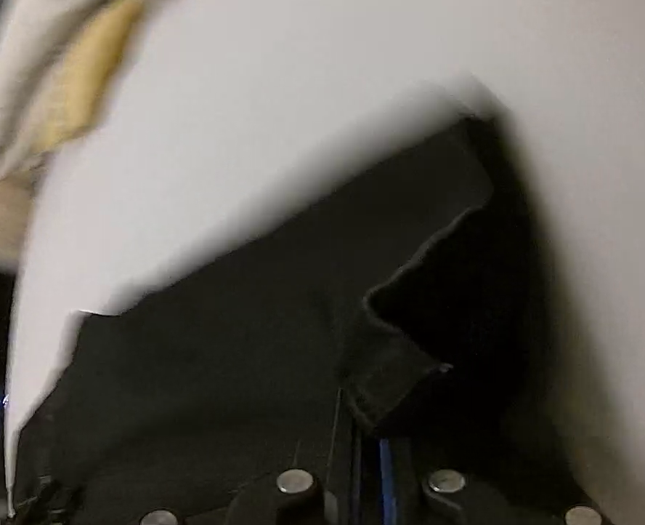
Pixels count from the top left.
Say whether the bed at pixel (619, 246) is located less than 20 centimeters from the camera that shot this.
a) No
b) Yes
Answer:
b
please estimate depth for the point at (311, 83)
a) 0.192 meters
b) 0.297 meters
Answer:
b
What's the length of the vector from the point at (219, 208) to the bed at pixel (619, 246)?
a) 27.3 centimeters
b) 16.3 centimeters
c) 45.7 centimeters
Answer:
a
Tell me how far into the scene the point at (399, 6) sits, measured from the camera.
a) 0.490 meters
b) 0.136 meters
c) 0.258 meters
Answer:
c
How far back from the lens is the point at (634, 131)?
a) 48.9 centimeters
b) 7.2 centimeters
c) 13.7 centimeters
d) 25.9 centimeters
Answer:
c
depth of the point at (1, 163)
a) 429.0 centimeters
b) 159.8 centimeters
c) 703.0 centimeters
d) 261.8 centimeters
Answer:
b
